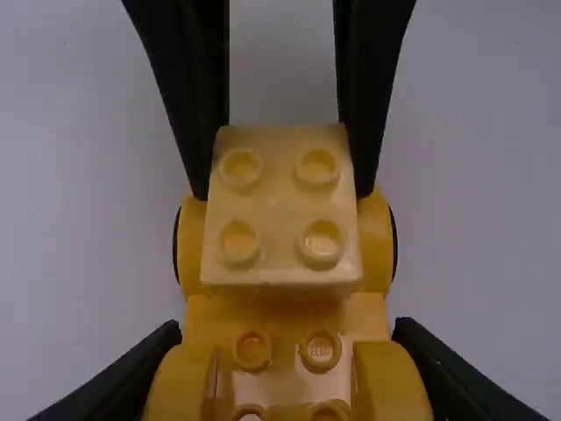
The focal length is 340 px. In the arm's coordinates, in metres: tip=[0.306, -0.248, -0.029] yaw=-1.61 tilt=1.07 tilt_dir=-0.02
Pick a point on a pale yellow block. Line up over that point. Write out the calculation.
Pale yellow block: pixel (259, 247)
Spot straight below the gripper: (289, 338)
Gap right in the image ≈ -0.004 m
Gap up in the image ≈ 0.008 m
Image right, in the arm's axes = (cos(yaw), sin(yaw)) = (cos(-1.61), sin(-1.61)) = (-0.039, -0.999)
Image up, in the arm's axes = (-sin(yaw), cos(yaw)) = (0.999, -0.039)
Move = gap right × image right + gap up × image up = -0.004 × (-0.039, -0.999) + 0.008 × (0.999, -0.039) = (0.008, 0.004) m
Target = tip + move = (0.306, -0.248) + (0.008, 0.004) = (0.314, -0.244) m
Distance to move = √(0.008² + 0.004²) = 0.009 m
Lined up before moving (within 0.02 m)? 0.009 < 0.02, so yes
